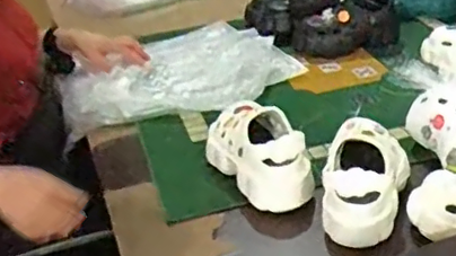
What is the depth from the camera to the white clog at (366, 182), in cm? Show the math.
Opposite edges: (379, 123), (342, 246)
Actual span across the line of sight ≈ 19.4 cm
Apparent span = √((379 − 342)² + (246 − 123)²) = 128 px
Focal length ≈ 640 px
Depth = focal length × actual span / apparent span = 640 × 19.4 / 128 = 97.0 cm
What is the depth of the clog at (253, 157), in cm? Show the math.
Opposite edges: (220, 112), (310, 200)
Actual span across the line of sight ≈ 20.2 cm
Apparent span = √((310 − 220)² + (200 − 112)²) = 126 px
Depth = focal length × actual span / apparent span = 640 × 20.2 / 126 = 102.6 cm
